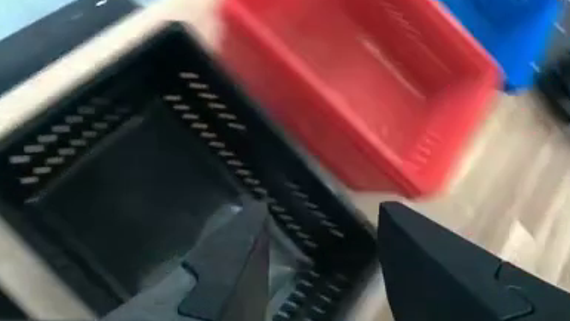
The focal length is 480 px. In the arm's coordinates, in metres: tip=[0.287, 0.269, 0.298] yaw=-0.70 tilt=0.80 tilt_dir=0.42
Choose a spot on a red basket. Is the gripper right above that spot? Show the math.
Red basket: pixel (367, 71)
Where the gripper would land: (138, 292)
Error right in the image ~ 0.123 m
Error up in the image ~ 0.147 m
Image right, in the arm's axes = (cos(yaw), sin(yaw)) = (cos(-0.70), sin(-0.70)) = (0.765, -0.644)
Image up, in the arm's axes = (-sin(yaw), cos(yaw)) = (0.644, 0.765)
Move = error right * image right + error up * image up = 0.123 * (0.765, -0.644) + 0.147 * (0.644, 0.765) = (0.189, 0.033) m
Goal = tip + move = (0.287, 0.269) + (0.189, 0.033) = (0.476, 0.302) m
Distance to move = sqrt(0.189**2 + 0.033**2) = 0.192 m
Lined up (within 0.02 m)? 0.192 >= 0.02, so no
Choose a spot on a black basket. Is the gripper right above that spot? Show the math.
Black basket: pixel (154, 150)
Where the gripper would land: (138, 292)
Error right in the image ~ -0.019 m (measured in the arm's xy plane; from this camera angle, the point appears right of the landing spot)
Error up in the image ~ 0.068 m
Image right, in the arm's axes = (cos(yaw), sin(yaw)) = (cos(-0.70), sin(-0.70)) = (0.765, -0.644)
Image up, in the arm's axes = (-sin(yaw), cos(yaw)) = (0.644, 0.765)
Move = error right * image right + error up * image up = -0.019 * (0.765, -0.644) + 0.068 * (0.644, 0.765) = (0.029, 0.064) m
Goal = tip + move = (0.287, 0.269) + (0.029, 0.064) = (0.316, 0.333) m
Distance to move = sqrt(0.029**2 + 0.064**2) = 0.070 m
Lined up (within 0.02 m)? 0.070 >= 0.02, so no
